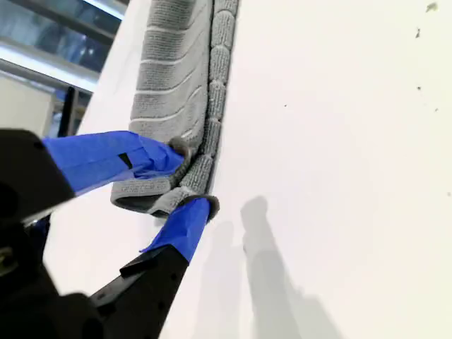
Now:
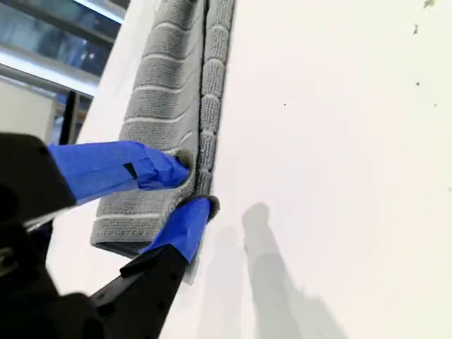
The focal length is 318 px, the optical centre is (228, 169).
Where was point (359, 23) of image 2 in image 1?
[361, 20]
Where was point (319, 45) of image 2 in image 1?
[321, 42]
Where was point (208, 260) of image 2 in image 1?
[206, 259]
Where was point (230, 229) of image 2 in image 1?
[229, 227]
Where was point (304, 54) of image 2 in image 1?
[305, 51]
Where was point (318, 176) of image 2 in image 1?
[319, 174]
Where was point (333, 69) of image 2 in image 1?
[335, 67]
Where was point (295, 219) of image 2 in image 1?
[295, 218]
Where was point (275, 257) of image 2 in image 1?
[273, 256]
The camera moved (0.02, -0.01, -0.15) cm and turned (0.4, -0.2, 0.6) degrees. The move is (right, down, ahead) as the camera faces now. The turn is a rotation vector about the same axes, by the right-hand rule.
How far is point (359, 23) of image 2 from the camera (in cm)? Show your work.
In image 1: (361, 20)
Lens distortion: small
With the camera's turn undone = (361, 20) rotated by (-0.4, 0.2, -0.6) degrees = (360, 21)
Disparity in y = 21 - 23 = -2 px, too small to triangulate
Estimated depth: about 12.7 cm
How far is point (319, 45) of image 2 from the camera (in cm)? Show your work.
In image 1: (321, 42)
Lens distortion: small
With the camera's turn undone = (321, 42) rotated by (-0.4, 0.2, -0.6) degrees = (321, 43)
Disparity in x = 321 - 319 = 2 px, too small to triangulate
Estimated depth: about 14.1 cm
